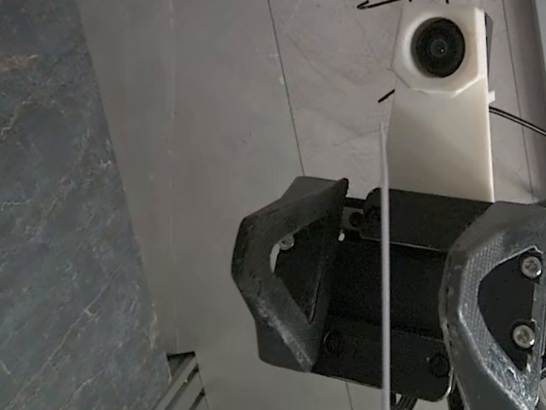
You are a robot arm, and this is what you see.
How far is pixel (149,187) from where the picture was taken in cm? 69.6
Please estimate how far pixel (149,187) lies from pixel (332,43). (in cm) 26.5
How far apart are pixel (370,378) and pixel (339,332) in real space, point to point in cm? 2.0
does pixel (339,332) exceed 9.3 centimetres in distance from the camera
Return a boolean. True
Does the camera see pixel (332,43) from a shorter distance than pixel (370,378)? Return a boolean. False
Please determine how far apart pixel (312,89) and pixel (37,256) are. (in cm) 30.3
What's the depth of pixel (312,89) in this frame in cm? 62.5
